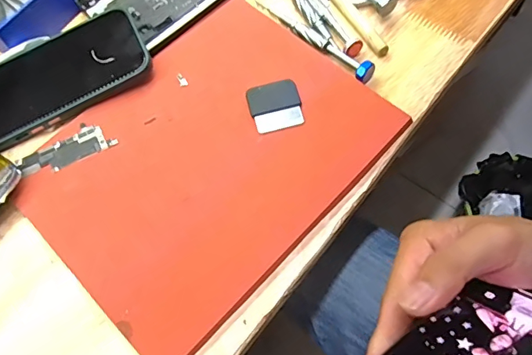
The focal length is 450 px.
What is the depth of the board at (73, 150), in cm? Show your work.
Edge pixels: (19, 170), (103, 132)
Physical size ≈ 7.0 cm
Apparent size = sqrt((103 - 19)^2 + (170 - 132)^2) = 92 px
Depth = focal length * physical size / apparent size = 450 * 7.0 / 92 = 34.2 cm
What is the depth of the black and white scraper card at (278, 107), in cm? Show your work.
Edge pixels: (249, 113), (301, 100)
Physical size ≈ 4.1 cm
Apparent size = sqrt((301 - 249)^2 + (113 - 100)^2) = 54 px
Depth = focal length * physical size / apparent size = 450 * 4.1 / 54 = 34.2 cm
